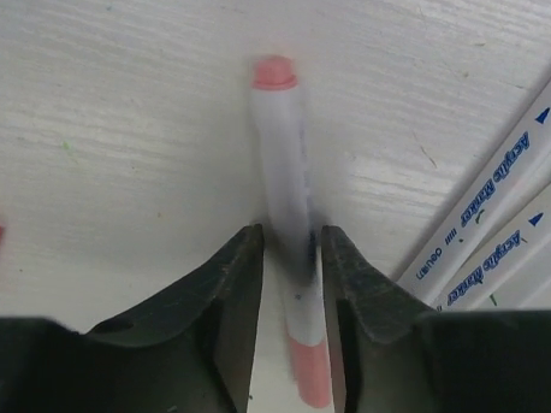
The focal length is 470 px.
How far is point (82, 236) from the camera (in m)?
0.146
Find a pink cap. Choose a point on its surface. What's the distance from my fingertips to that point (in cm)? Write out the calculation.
Where the fingertips would meet: pixel (291, 233), depth ≈ 14.9 cm
Pink cap: pixel (276, 74), depth ≈ 12.9 cm
Forward = object depth - fingertip depth = 12.9 - 14.9 = -2.0 cm
Right of the fingertips ≈ -0.3 cm
Down from the fingertips ≈ -4.6 cm
Straight-line distance = sqrt(forward^2 + right^2 + down^2) = sqrt((-2.0)^2 + (-0.3)^2 + (-4.6)^2) = 5.0 cm
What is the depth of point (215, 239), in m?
0.150
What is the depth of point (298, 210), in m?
0.144
